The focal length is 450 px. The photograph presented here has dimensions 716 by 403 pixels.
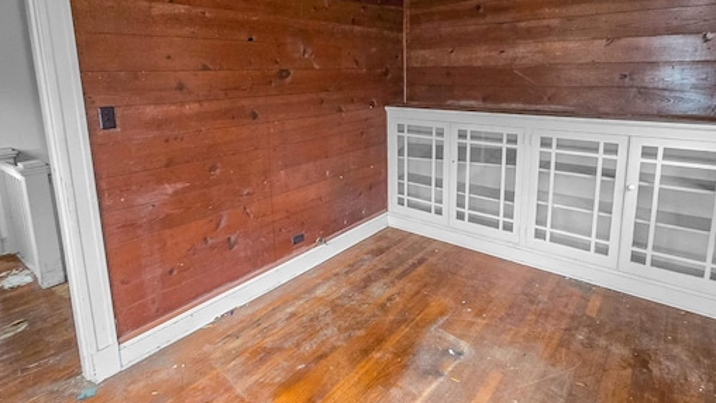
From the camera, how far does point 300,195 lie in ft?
10.3

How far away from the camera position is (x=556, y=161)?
2995mm

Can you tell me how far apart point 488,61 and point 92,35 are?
2.64 m

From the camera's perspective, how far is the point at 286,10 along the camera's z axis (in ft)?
9.00

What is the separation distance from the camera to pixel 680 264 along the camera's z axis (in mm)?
2638

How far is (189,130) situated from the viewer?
235 centimetres

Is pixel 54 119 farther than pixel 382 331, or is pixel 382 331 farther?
pixel 382 331

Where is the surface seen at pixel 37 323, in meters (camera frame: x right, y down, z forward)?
(-1.86, 0.70, 2.66)

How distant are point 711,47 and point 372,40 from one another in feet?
7.22

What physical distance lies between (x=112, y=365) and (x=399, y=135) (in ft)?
8.56

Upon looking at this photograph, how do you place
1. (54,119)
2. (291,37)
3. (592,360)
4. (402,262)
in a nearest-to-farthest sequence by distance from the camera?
(54,119) < (592,360) < (291,37) < (402,262)

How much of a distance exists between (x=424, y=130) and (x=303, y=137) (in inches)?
43.4

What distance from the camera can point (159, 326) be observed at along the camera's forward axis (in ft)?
7.89

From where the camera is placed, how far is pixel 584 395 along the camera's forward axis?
1.98 m

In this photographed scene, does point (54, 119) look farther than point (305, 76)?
No

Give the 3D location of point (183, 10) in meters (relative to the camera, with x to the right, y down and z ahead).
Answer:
(-0.87, -0.96, 2.21)

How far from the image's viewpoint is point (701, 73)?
8.48 ft

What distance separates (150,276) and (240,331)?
57cm

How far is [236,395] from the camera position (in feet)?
6.74

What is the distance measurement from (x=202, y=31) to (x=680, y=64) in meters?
2.78

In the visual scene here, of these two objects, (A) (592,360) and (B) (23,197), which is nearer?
(A) (592,360)

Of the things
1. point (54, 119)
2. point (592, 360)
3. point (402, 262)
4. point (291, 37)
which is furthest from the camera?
point (402, 262)

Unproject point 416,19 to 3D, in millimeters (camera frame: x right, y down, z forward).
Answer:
(496, -1547, 3711)
